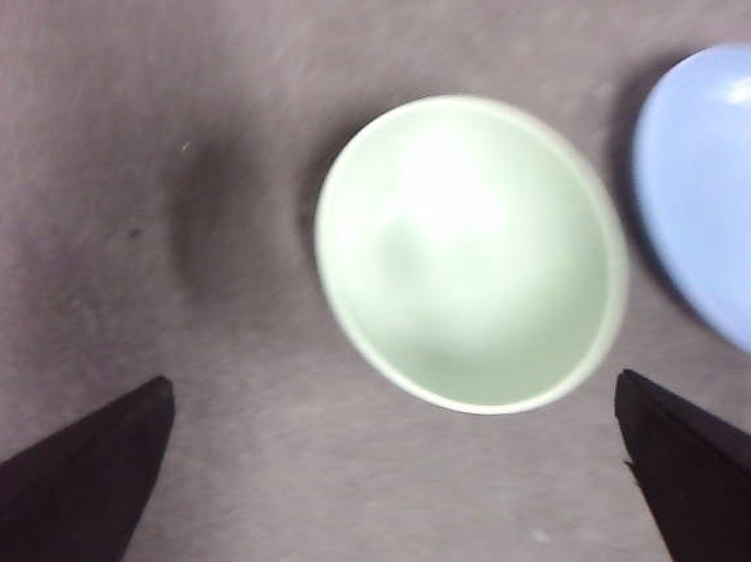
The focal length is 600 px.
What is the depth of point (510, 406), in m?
0.238
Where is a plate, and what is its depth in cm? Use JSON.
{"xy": [729, 200], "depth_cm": 35.9}
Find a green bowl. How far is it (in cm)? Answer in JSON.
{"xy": [469, 254], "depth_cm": 31.0}
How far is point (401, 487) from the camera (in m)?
0.268
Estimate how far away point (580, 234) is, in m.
0.286
